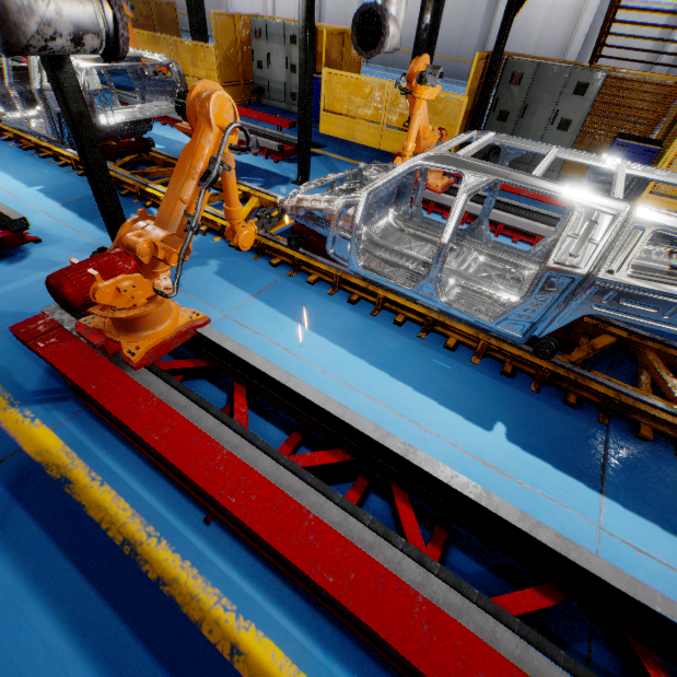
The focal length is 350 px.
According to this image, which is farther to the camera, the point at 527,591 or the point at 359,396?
the point at 359,396

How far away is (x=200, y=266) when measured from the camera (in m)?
4.76

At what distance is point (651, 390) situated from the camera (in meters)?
3.80

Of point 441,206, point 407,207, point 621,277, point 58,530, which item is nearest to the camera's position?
point 58,530

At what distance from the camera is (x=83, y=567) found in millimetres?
2208

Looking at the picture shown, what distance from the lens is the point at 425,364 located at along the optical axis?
3786 millimetres

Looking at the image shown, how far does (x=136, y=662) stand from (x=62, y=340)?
224cm

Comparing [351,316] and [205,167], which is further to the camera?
[351,316]

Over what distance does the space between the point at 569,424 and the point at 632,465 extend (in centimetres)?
56

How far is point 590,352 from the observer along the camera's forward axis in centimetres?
391

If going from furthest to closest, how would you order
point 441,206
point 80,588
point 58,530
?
point 441,206
point 58,530
point 80,588

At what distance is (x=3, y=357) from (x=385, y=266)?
13.6 ft

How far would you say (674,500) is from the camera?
2.90 m

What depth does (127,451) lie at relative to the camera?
2786 millimetres

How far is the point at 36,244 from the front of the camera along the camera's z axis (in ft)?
15.7

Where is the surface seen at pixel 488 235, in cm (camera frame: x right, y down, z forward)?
(202, -139, 474)

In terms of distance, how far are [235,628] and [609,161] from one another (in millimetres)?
5016

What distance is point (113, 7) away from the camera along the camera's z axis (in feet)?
9.11

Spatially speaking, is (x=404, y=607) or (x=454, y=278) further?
(x=454, y=278)

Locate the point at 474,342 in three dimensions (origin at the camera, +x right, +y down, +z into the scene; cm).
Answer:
(155, 5, 399)

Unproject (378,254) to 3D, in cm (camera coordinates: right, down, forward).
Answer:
(54, -112, 467)

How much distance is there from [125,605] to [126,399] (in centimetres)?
124

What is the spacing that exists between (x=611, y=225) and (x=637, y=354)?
2.29 meters
